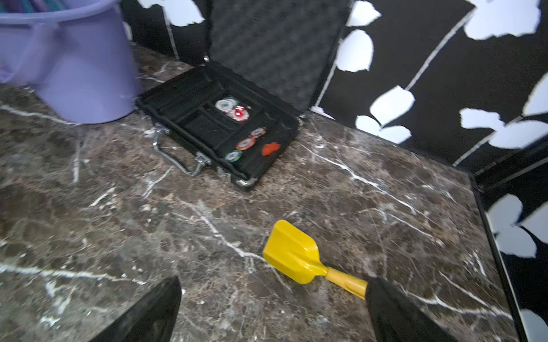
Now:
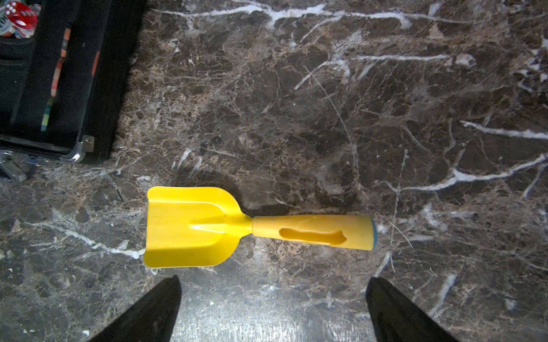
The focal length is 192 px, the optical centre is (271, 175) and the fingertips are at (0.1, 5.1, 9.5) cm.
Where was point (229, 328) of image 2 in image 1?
[290, 336]
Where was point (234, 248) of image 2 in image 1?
[310, 280]
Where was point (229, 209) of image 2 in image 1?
[311, 255]
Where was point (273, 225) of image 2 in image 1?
[341, 275]
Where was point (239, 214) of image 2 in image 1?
[317, 261]
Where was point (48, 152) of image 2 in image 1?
[232, 173]
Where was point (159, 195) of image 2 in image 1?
[282, 227]
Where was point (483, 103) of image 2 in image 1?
[449, 268]
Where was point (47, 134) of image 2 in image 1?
[232, 164]
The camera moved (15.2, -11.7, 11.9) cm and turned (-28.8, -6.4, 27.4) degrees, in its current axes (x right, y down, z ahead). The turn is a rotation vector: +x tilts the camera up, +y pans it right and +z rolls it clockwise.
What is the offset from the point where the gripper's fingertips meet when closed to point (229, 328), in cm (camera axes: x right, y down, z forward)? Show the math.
Same point in image 1: (290, 336)
Lens distortion: small
With the camera's turn undone = (290, 336) rotated by (28.8, 6.4, -27.4) degrees = (345, 193)
Parallax in y = 193 - 328 = -135 px
Pixels from centre = 193 - 175 = 18 px
Depth = (focal length × move down - pixels from centre × move ahead) / parallax = (192 × (-11.7) - 18 × 11.9) / (-135) = (-2246.4 - 214.2) / (-135) = -2460.6 / (-135) = 18.2 cm
Right of the camera ≈ -4.0 cm
Down from the camera ≈ 13.5 cm
From the fingertips = (right, down, depth) - fingertips = (-4.0, 13.5, 18.2) - (0.1, 5.1, 9.5) = (-4.1, 8.4, 8.7) cm
Is that point where the fingertips would close? no
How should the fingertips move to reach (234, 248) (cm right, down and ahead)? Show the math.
Same point in image 1: (310, 280)
Lens distortion: small
With the camera's turn undone = (310, 280) rotated by (28.8, 6.4, -27.4) degrees = (347, 148)
Parallax in x = 347 - 234 = 113 px
Pixels from centre = 347 - 271 = 76 px
Depth = (focal length × move right - pixels from centre × move ahead) / parallax = (192 × 15.2 - 76 × 11.9) / 113 = (2918.4 - 904.4) / 113 = 2014 / 113 = 17.8 cm
Right of the camera ≈ -3.5 cm
Down from the camera ≈ 6.4 cm
From the fingertips = (right, down, depth) - fingertips = (-3.5, 6.4, 17.8) - (0.1, 5.1, 9.5) = (-3.6, 1.3, 8.3) cm
Is that point where the fingertips would close? no
